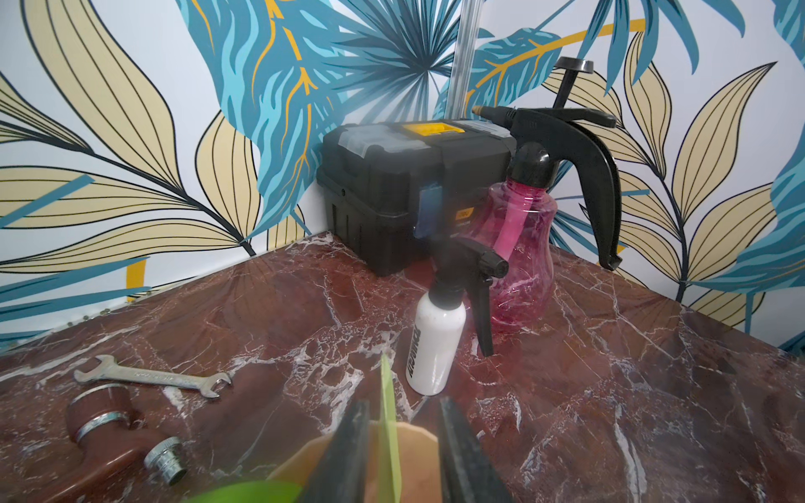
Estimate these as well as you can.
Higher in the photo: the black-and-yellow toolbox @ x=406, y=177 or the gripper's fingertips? the black-and-yellow toolbox @ x=406, y=177
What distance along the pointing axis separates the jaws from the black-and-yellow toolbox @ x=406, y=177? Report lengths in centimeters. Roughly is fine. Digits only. 32
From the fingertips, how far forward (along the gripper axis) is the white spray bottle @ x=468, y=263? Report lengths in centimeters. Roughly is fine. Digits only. 12
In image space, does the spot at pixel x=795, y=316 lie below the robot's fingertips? no
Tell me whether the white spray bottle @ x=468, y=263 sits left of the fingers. no
